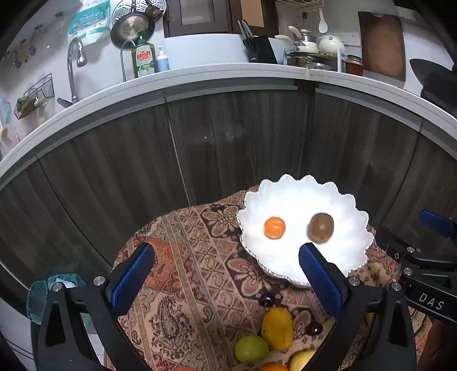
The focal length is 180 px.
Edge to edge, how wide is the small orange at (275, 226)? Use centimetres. 4.5cm
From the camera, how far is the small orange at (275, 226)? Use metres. 0.337m
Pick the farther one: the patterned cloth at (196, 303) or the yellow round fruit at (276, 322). the patterned cloth
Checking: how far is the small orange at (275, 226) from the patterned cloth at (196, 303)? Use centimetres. 21.0cm
